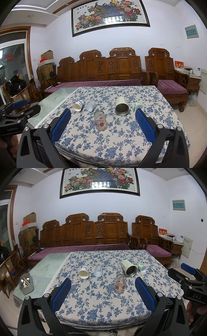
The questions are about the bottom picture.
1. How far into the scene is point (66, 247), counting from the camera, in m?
Point (66, 247) sits about 1.502 m away.
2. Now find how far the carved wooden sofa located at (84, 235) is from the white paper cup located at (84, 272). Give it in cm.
Straight line: 121.3 cm.
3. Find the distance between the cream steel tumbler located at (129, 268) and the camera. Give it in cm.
Estimated at 54.2 cm.
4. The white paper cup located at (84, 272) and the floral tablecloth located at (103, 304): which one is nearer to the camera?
The floral tablecloth, by the look of it.
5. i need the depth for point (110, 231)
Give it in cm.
The depth is 156.3 cm.
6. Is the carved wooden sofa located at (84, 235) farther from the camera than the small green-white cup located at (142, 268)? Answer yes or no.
yes
